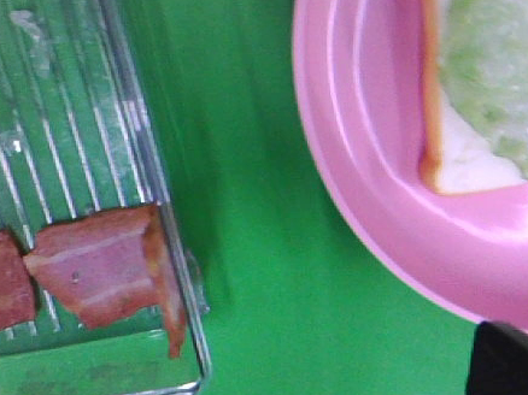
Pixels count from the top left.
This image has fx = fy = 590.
To reach the plate at pixel (523, 255) in this image, which way should the bread slice at pixel (458, 161) go vertically?
=> down
In which horizontal direction must the plate at pixel (523, 255) be translated to be centred in the frame?
=> left
In the camera image, which side of the bread slice at pixel (458, 161) is the gripper on: left or right?
=> left
